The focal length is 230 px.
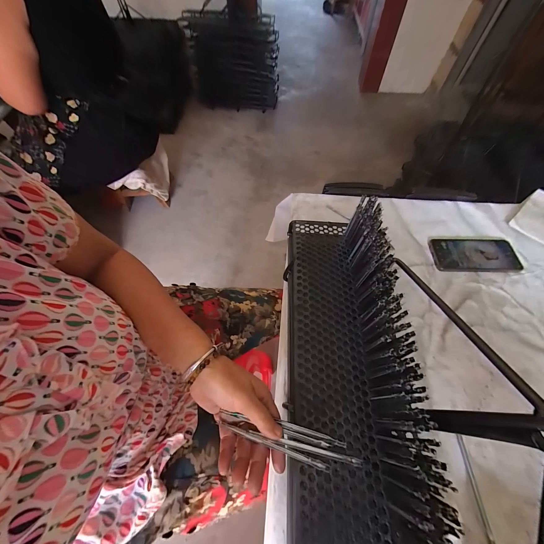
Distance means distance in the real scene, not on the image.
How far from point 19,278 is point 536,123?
1.37m

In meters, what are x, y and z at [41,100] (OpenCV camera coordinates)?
(-0.783, -0.582, 0.781)

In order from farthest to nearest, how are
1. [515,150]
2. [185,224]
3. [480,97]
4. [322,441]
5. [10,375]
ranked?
1. [185,224]
2. [515,150]
3. [480,97]
4. [322,441]
5. [10,375]

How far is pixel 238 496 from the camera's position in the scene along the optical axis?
341 mm

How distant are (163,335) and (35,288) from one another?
125mm

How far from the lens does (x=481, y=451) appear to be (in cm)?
32.3

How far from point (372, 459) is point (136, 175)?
1.30m

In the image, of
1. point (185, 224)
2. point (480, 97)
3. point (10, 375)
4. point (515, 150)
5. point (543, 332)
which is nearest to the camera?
point (10, 375)

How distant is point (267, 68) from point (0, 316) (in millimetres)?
1809

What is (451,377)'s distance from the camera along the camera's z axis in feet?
1.18

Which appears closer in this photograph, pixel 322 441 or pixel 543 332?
pixel 322 441

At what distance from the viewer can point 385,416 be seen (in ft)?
0.88

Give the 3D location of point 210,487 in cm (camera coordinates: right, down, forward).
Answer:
(-8.8, 30.5, 32.5)

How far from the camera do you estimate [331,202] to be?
0.55m

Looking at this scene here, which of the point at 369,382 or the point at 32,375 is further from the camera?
the point at 369,382

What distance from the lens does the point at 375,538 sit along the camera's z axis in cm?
22.2

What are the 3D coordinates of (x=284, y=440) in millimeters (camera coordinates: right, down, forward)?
(14, 187, 255)

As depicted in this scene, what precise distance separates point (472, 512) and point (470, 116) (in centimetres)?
111.3

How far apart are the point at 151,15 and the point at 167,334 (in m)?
2.02

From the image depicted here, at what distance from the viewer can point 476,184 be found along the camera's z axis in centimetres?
102.8

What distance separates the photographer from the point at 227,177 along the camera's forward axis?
139.7 cm

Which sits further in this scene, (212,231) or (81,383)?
(212,231)

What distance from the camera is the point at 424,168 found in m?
1.05
